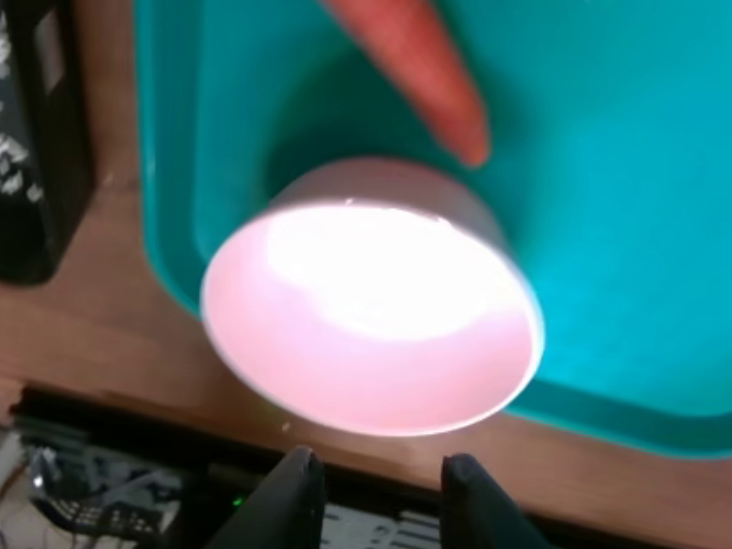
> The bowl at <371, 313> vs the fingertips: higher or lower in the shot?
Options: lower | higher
higher
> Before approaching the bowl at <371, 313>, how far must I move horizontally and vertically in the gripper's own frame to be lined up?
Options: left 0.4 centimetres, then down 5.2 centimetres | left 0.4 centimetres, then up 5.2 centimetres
left 0.4 centimetres, then down 5.2 centimetres
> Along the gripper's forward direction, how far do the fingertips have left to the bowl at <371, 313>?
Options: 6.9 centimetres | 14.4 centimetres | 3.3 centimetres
14.4 centimetres
